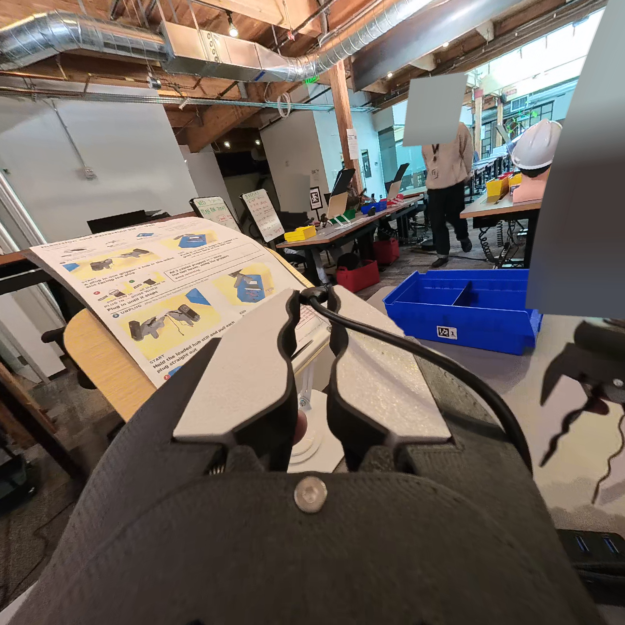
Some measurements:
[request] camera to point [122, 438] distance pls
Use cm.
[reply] roughly 6 centimeters
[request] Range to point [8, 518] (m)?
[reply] roughly 1.36 meters
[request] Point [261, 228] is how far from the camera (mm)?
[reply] roughly 1702 millimeters
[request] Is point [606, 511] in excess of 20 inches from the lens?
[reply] no
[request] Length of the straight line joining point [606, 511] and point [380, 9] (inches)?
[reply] roughly 182 inches
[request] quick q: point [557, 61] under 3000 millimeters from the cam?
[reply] no
